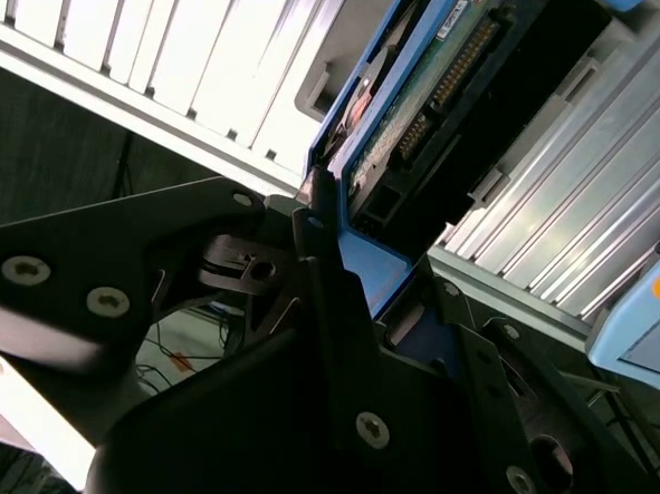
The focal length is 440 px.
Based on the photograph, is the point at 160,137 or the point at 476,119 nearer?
the point at 476,119

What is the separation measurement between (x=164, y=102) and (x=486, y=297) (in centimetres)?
38.8

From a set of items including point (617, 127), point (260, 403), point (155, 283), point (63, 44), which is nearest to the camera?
point (260, 403)

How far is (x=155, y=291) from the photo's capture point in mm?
90

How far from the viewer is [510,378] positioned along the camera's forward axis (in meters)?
0.114

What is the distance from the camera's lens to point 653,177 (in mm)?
423

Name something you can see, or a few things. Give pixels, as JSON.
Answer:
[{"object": "disk", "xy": [359, 108]}]

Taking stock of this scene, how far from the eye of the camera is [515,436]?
0.080m

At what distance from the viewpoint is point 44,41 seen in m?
0.367

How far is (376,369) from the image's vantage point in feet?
0.254

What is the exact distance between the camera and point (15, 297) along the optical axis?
0.205 feet

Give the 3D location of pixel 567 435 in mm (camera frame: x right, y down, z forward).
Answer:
(54, 43, 99)

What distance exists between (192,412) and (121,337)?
0.016 meters

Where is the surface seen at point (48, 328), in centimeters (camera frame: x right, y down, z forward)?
(-4.0, 1.2, 6.2)

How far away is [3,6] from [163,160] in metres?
0.952

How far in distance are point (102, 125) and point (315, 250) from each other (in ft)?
4.391

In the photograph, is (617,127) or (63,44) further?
(617,127)

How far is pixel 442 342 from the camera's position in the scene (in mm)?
105
